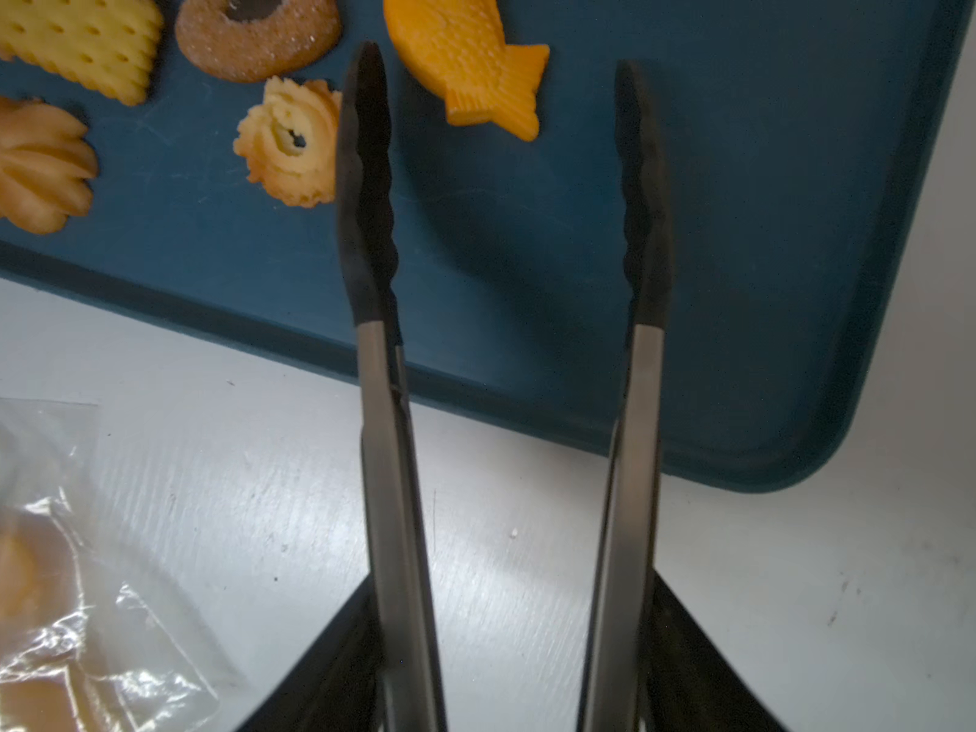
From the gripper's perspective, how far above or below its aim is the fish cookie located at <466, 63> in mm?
up: 109
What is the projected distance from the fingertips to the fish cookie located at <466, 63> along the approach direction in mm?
100
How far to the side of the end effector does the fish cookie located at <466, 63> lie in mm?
left: 14
